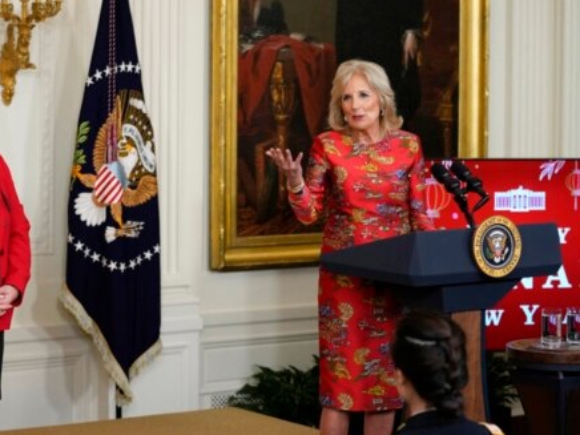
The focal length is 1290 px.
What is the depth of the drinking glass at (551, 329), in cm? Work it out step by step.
Endpoints: (551, 309), (551, 348)
True size ≈ 18.0 cm
Size in the image = 348 - 309 = 39 px
Distance from the camera = focal length · true size / size in the image = 1290 · 18.0 / 39 = 595.4 cm
